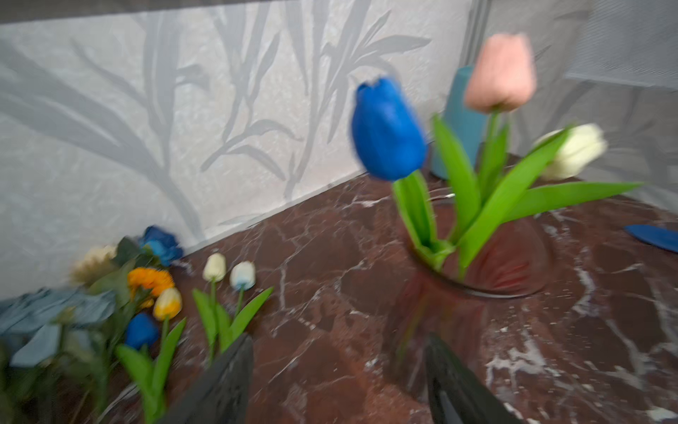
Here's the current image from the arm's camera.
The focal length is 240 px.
Input: In the picture, would the blue tulip located at (387, 134) be moved right or left to get to the yellow tulip located at (168, 304)?
Options: left | right
Output: left
Input: Is the yellow tulip located at (168, 304) a place that the blue tulip located at (387, 134) reaches by moving closer to the camera or farther from the camera?
Options: closer | farther
Output: farther
Input: In the camera image, is the yellow tulip located at (168, 304) up or down from the blue tulip located at (387, 134)?
Options: down | up
Output: down
Input: Do you think the blue tulip located at (387, 134) is too wide for the gripper fingers if they open to 17 mm?
Options: No | Yes
Output: Yes
